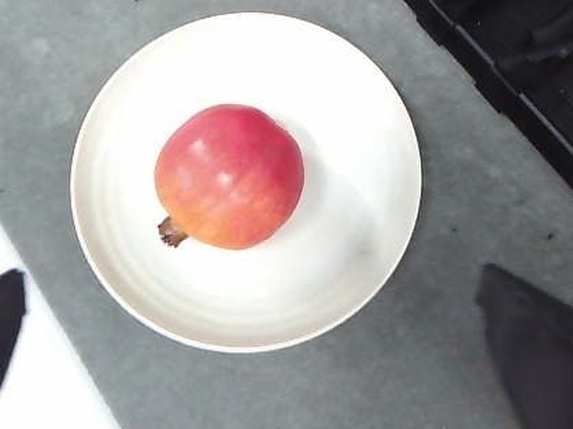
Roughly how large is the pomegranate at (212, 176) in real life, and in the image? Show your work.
True size: about 7.9 cm
Edge pixels: (155, 176), (303, 176)
Size in the image = 303 - 155 = 148 px
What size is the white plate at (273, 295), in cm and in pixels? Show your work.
True size: about 20.2 cm
Edge pixels: (89, 261), (402, 104)
Size in the image = sqrt((402 - 89)^2 + (261 - 104)^2) = 350 px
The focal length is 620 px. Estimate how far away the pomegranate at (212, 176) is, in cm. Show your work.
Depth = focal length * true size / size in the image = 620 * 7.9 / 148 = 33.1 cm
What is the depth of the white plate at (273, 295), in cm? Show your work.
Depth = focal length * true size / size in the image = 620 * 20.2 / 350 = 35.8 cm
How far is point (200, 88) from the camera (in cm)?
39.6
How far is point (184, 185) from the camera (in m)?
0.314
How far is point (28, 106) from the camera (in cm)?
40.7
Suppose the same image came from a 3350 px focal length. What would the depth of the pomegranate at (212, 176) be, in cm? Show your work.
Depth = focal length * true size / size in the image = 3350 * 7.9 / 148 = 178.8 cm
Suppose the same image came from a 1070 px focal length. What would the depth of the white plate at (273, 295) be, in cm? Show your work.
Depth = focal length * true size / size in the image = 1070 * 20.2 / 350 = 61.8 cm
